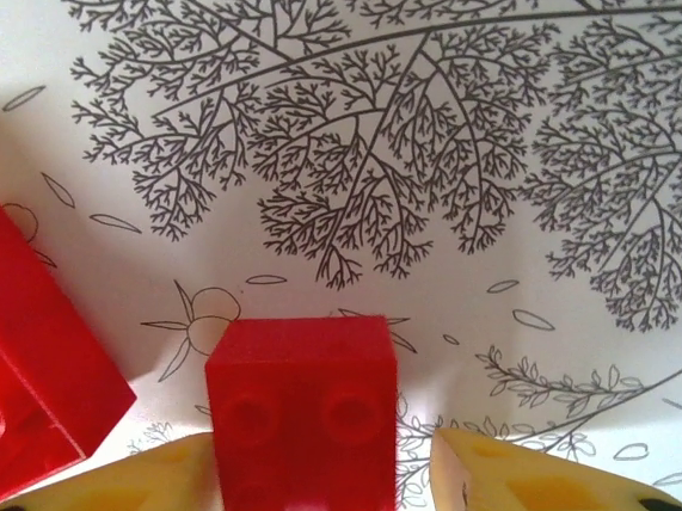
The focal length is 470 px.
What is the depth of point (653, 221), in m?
0.085
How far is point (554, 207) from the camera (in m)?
0.085
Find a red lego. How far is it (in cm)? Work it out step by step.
Location: (302, 388)
Opposite edges: (212, 422), (394, 420)
Size in the image = sqrt((394 - 212)^2 + (422 - 420)^2) = 182 px
Real size: about 3.1 cm
Depth = focal length * real size / size in the image = 470 * 3.1 / 182 = 8.0 cm
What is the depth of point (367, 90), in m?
0.081
